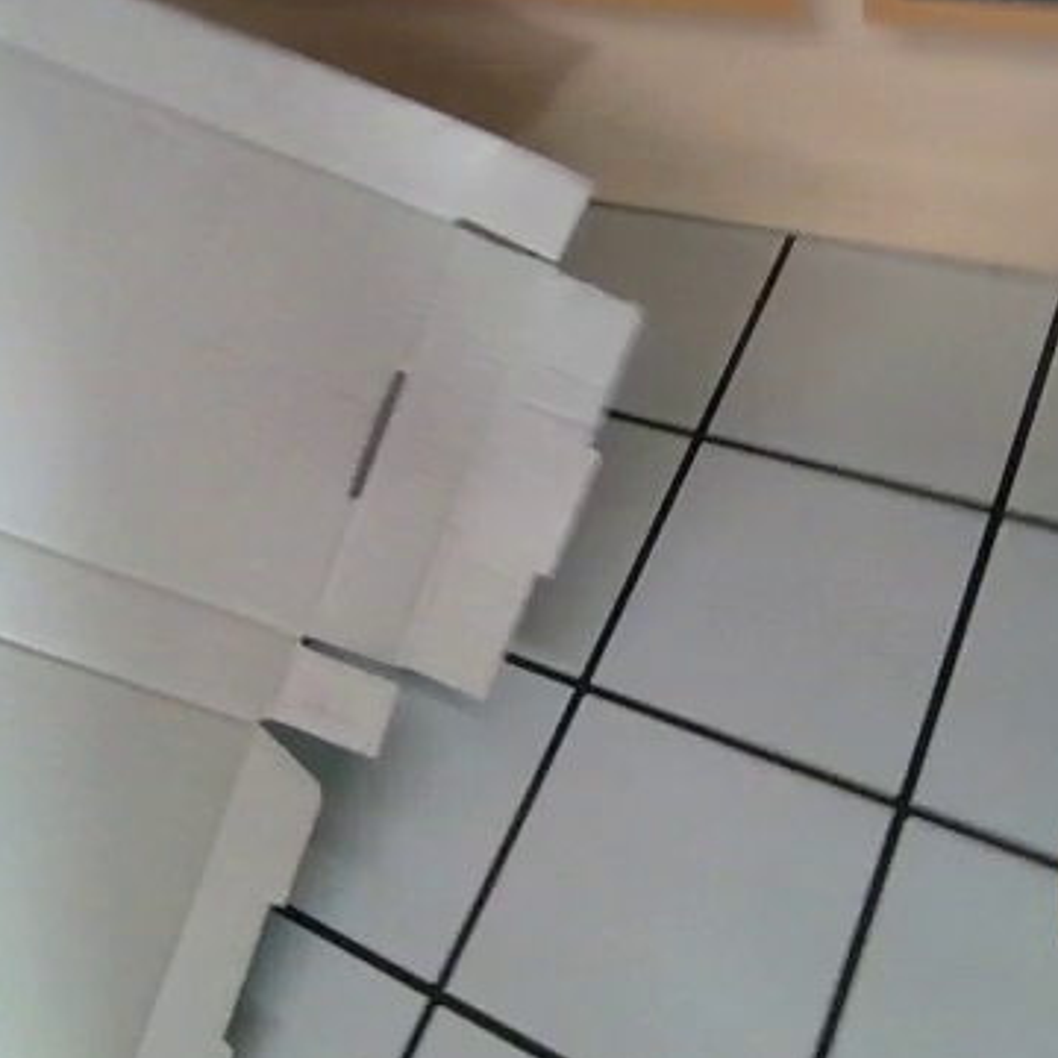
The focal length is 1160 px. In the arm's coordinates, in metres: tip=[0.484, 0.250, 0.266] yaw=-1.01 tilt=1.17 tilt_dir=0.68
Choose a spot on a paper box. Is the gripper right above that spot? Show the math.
Paper box: at (51, 360)
Going straight down, the gripper lands: below the picture
Gap right in the picture ≈ -0.152 m
Gap up in the picture ≈ 0.190 m
Picture right, in the arm's axes = (cos(yaw), sin(yaw)) = (cos(-1.01), sin(-1.01)) = (0.532, -0.847)
Picture up, in the arm's axes = (-sin(yaw), cos(yaw)) = (0.847, 0.532)
Move = gap right * picture right + gap up * picture up = -0.152 * (0.532, -0.847) + 0.190 * (0.847, 0.532) = (0.080, 0.230) m
Target = tip + move = (0.484, 0.250) + (0.080, 0.230) = (0.564, 0.480) m
Distance to move = sqrt(0.080^2 + 0.230^2) = 0.244 m
Lined up (within 0.02 m)? 0.244 >= 0.02, so no
